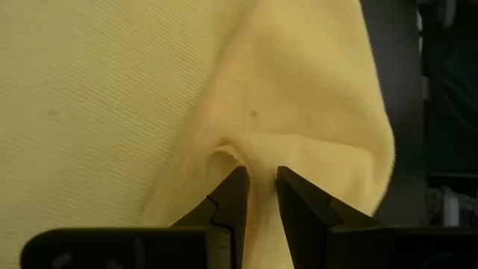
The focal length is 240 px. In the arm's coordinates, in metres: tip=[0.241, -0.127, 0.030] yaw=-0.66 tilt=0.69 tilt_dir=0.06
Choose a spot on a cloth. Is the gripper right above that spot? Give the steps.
Cloth: at (110, 62)
Spot straight below the gripper: (226, 175)
Gap right in the image ≈ -0.062 m
Gap up in the image ≈ 0.053 m
Image right, in the arm's axes = (cos(yaw), sin(yaw)) = (cos(-0.66), sin(-0.66)) = (0.790, -0.613)
Image up, in the arm's axes = (-sin(yaw), cos(yaw)) = (0.613, 0.790)
Move = gap right × image right + gap up × image up = -0.062 × (0.790, -0.613) + 0.053 × (0.613, 0.790) = (-0.016, 0.080) m
New position = tip + move = (0.241, -0.127) + (-0.016, 0.080) = (0.225, -0.047) m
Length of the move = √((-0.016)² + 0.080²) = 0.082 m
Lined up (within 0.02 m)? 0.082 ≥ 0.02, so no
